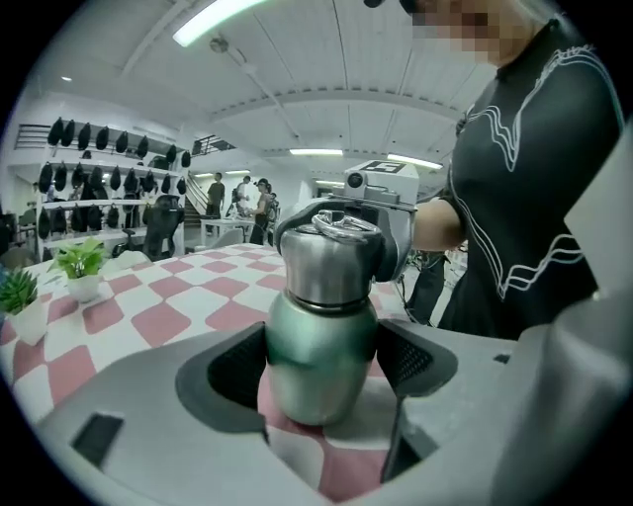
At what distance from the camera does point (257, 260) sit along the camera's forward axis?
17.29 inches

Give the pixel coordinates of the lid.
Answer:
(326,260)

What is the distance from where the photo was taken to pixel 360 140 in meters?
2.847

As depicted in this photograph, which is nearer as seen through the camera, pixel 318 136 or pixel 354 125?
pixel 354 125

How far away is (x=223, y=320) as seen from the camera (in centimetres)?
17.0

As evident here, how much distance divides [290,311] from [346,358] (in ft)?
0.145

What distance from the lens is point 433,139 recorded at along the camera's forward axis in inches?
80.05

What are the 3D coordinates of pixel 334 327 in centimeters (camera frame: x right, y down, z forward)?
(0.9, 4.3, 7.7)

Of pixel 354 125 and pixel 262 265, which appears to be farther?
pixel 354 125

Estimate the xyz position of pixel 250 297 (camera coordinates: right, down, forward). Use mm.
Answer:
(-117, 82, 238)

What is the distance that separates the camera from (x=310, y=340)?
0.076 meters

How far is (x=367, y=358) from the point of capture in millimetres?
83

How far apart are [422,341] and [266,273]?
1.120ft

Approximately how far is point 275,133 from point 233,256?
377.5 centimetres

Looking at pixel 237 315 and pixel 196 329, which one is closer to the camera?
pixel 196 329

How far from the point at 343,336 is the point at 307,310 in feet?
0.084

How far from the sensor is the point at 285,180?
4.513m

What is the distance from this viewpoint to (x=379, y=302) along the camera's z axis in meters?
0.276
